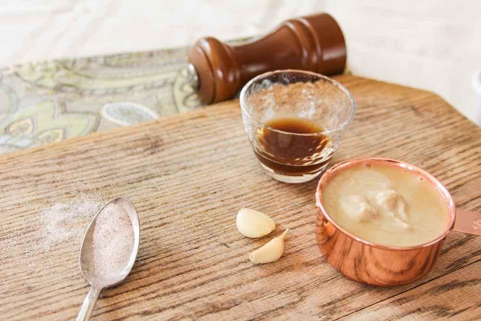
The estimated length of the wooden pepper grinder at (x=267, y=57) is 13.5 cm.
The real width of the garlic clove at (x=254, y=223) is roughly 1.7 cm.
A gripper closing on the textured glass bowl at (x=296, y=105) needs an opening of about 8.2 cm.
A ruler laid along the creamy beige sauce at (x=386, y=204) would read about 7.5 cm.
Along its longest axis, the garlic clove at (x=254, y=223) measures 2.5 cm.
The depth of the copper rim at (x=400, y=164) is 38.3 cm.
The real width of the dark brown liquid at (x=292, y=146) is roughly 4.6 cm.
